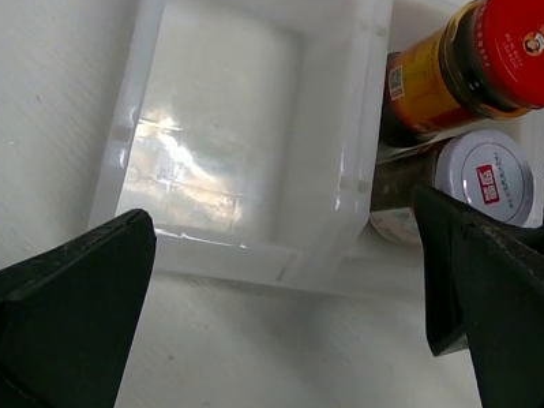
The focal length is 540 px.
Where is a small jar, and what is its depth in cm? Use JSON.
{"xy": [503, 59], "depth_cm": 25.2}
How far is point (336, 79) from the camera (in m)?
0.296
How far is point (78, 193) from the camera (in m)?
0.292
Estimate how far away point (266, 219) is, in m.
0.333
